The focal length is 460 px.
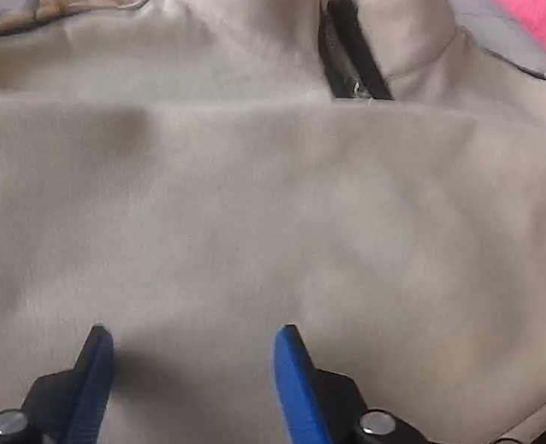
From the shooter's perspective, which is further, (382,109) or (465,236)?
(382,109)

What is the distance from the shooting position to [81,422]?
0.254 ft

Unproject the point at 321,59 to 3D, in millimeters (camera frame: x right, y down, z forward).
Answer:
(26, -80, 216)

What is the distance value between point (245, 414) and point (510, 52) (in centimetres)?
36.3

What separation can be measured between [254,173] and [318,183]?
0.075 feet

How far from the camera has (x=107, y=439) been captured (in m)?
0.098

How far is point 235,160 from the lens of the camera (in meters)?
0.159

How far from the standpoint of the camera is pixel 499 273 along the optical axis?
0.159 m

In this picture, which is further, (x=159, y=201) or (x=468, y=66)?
(x=468, y=66)

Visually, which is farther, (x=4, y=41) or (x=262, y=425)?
(x=4, y=41)

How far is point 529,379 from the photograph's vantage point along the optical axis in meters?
0.138

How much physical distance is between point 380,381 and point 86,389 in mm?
81

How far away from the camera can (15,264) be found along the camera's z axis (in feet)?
0.377

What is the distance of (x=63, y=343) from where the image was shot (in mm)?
108

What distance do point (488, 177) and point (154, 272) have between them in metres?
0.150

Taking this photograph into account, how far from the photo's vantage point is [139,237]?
0.439ft

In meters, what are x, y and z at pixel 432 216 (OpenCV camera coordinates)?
(0.061, -0.002, 0.168)
